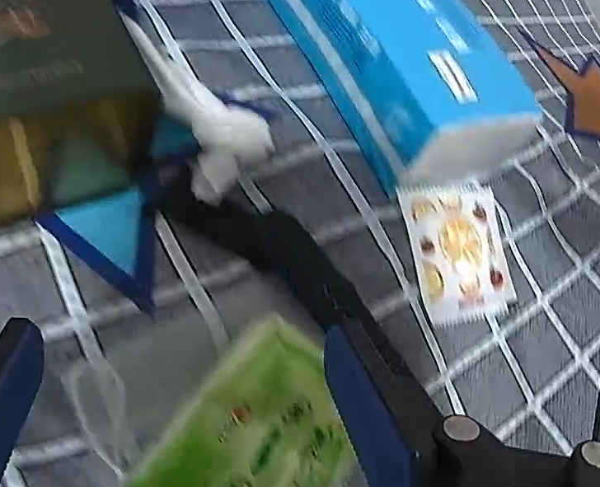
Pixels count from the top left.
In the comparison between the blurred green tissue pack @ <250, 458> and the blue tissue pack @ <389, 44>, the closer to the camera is the blurred green tissue pack.
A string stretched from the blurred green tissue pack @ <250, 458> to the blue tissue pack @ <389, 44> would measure 175 millimetres.
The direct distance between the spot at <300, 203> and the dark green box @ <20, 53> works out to 129 millimetres.
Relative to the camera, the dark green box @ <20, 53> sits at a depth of 131 millimetres.
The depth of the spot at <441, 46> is 220 millimetres.
